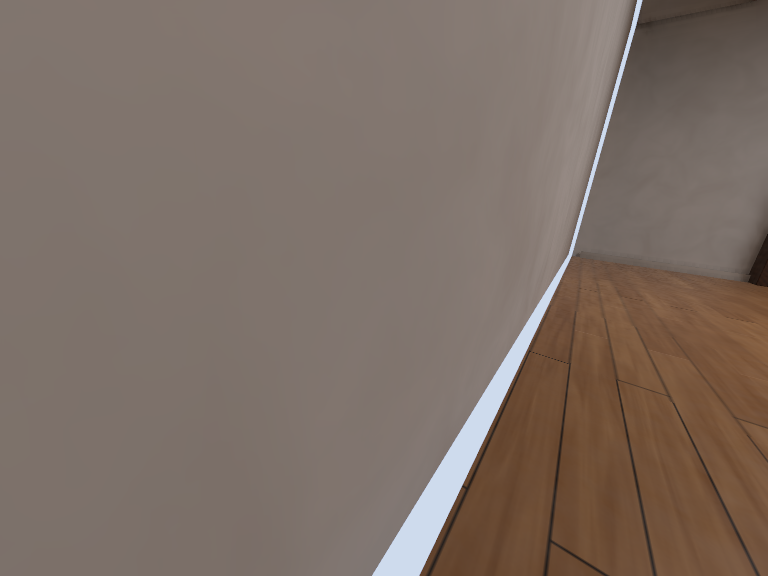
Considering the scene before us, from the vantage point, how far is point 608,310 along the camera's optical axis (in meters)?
1.68

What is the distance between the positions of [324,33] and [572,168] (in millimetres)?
1694

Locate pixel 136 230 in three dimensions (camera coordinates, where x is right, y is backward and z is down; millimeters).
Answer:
(-83, -96, -19)

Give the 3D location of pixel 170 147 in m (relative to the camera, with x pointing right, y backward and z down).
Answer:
(-0.074, -0.098, -0.048)

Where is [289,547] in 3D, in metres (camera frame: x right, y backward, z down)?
(-0.070, -0.210, 0.191)

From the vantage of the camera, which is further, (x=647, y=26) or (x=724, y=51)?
(x=647, y=26)

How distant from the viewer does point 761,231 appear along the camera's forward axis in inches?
130.19

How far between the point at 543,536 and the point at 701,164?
5.10 m

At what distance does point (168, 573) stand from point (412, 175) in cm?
27.5

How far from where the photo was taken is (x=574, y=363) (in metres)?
1.00

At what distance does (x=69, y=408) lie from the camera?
93 mm

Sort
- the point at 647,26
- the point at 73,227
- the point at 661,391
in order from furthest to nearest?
the point at 647,26
the point at 661,391
the point at 73,227

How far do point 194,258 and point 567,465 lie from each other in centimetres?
74.3

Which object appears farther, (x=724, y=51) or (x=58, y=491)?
(x=724, y=51)

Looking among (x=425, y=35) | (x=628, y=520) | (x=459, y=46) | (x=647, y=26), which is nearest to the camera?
(x=425, y=35)

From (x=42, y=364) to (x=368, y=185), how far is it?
165 mm

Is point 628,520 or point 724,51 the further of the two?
point 724,51

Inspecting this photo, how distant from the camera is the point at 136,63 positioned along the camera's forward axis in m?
0.09

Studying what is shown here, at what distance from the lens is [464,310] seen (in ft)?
1.45

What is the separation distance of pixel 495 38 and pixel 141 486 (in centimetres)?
44.4

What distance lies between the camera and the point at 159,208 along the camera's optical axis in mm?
100

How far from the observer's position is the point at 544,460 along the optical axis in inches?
22.95

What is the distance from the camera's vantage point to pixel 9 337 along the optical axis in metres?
0.08
